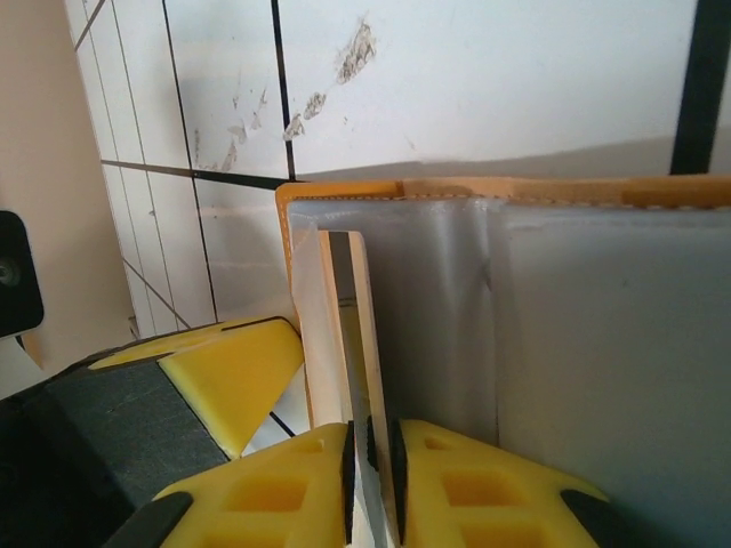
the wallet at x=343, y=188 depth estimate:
11 cm.
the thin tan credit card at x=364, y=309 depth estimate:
8 cm.
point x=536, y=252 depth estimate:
6 cm.
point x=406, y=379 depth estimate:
9 cm.
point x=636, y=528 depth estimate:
6 cm.
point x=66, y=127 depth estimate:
47 cm.
